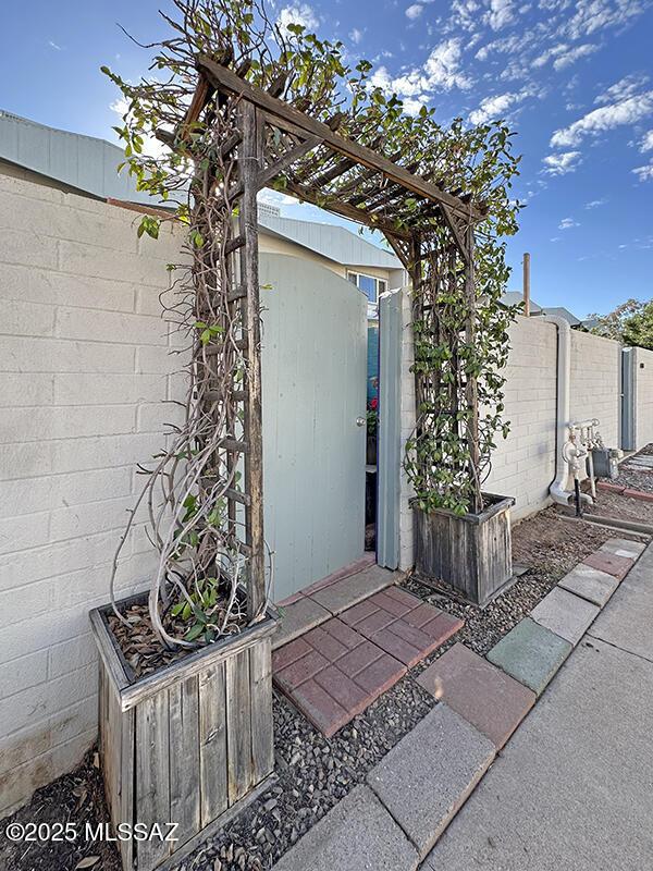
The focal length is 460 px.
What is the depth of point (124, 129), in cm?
162.1
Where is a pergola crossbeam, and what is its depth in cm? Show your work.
Location: (329, 137)
Opposite edges: (196, 63), (481, 218)
Span in the image = √((481 - 196)² + (218 - 63)²) = 324 px
Actual span ≈ 121.4 cm
Depth = focal length × actual span / span in the image = 460 × 121.4 / 324 = 172.4 cm
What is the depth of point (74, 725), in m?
1.560
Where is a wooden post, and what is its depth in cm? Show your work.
Location: (251, 350)
Opposite edges: (243, 101), (256, 615)
Span in the image = √((256 - 243)² + (615 - 101)²) = 514 px
Actual span ≈ 168.7 cm
Depth = focal length × actual span / span in the image = 460 × 168.7 / 514 = 151.0 cm
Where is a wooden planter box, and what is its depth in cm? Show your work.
Location: (467, 549)
Opposite edges: (416, 541), (512, 555)
Span in the image = √((512 - 416)² + (555 - 541)²) = 97 px
Actual span ≈ 53.2 cm
Depth = focal length × actual span / span in the image = 460 × 53.2 / 97 = 252.3 cm
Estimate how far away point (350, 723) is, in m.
1.680
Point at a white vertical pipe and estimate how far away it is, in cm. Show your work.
Location: (561, 408)
Opposite edges: (561, 504), (563, 319)
Span in the image = √((563 - 561)² + (504 - 319)²) = 185 px
Actual span ≈ 168.3 cm
Depth = focal length × actual span / span in the image = 460 × 168.3 / 185 = 418.5 cm
